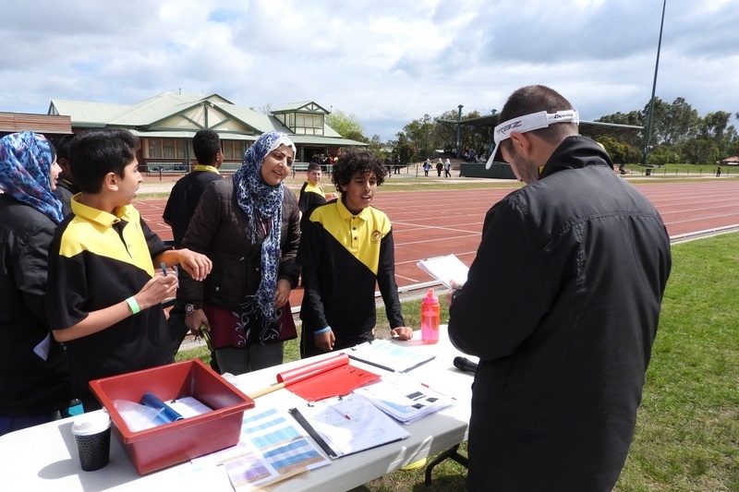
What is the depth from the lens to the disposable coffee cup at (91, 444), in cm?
155.7
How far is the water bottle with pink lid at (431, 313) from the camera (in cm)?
281.8
